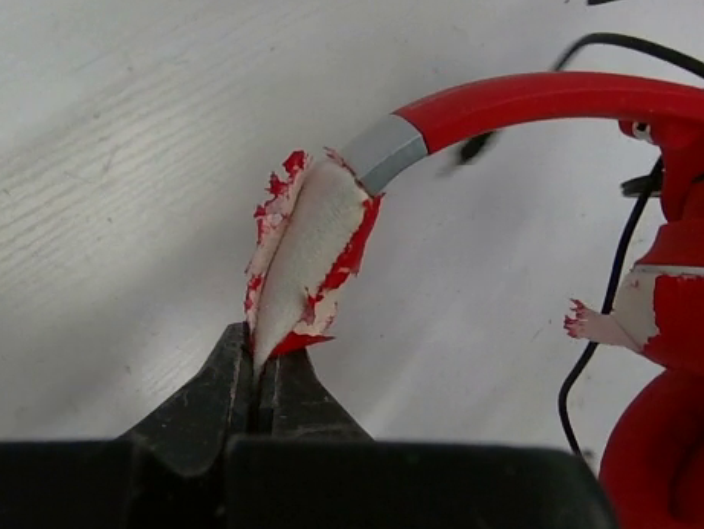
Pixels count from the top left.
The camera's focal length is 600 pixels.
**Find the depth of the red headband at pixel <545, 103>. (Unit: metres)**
~0.126 meters.

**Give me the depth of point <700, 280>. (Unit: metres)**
~0.138 meters.

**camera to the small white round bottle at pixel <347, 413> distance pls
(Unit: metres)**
Not in the image.

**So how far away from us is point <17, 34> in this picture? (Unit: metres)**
~0.210 meters.

